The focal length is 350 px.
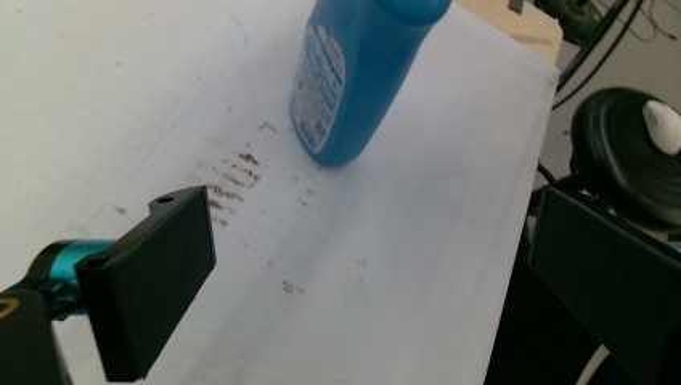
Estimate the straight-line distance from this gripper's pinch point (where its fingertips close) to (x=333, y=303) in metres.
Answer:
0.157

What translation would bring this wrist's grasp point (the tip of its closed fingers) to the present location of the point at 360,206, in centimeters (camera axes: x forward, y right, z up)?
(17.2, 0.7, -0.3)

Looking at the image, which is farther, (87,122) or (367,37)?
(87,122)

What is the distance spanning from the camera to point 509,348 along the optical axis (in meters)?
0.392

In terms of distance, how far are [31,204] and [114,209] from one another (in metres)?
0.049

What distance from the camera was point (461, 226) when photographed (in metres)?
0.304

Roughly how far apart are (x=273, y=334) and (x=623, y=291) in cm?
20.7

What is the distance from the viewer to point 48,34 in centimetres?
26.9

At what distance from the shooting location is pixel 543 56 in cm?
45.0

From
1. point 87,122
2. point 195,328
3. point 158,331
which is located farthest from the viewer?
point 87,122

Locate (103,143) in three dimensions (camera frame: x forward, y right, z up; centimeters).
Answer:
(25.1, -17.2, 3.6)

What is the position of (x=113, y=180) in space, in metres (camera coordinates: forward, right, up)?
(0.243, -0.160, 0.009)

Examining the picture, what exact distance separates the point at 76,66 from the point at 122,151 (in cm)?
8.2

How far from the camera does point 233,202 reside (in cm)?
25.9

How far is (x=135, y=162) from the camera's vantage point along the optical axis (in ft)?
0.827

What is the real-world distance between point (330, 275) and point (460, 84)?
0.245m

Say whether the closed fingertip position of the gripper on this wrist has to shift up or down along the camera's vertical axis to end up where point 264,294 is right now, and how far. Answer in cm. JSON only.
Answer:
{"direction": "down", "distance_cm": 6.3}

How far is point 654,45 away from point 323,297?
2.262 metres

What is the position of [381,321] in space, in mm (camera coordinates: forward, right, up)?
(256, 30, -95)

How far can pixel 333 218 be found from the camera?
27.5cm

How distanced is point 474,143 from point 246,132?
216 millimetres

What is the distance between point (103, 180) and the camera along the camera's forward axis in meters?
0.242

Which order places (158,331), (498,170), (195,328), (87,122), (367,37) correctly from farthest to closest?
(498,170), (87,122), (195,328), (367,37), (158,331)

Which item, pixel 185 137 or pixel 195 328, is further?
pixel 185 137

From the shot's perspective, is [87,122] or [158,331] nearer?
[158,331]

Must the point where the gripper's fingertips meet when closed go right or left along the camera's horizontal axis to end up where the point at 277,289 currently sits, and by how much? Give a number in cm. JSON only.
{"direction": "left", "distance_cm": 5.4}

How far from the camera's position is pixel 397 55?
0.177 m
